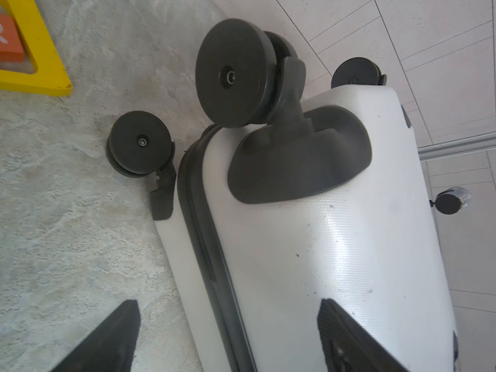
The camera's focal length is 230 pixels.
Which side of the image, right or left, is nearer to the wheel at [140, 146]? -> left
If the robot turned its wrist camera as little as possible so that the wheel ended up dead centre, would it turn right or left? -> left
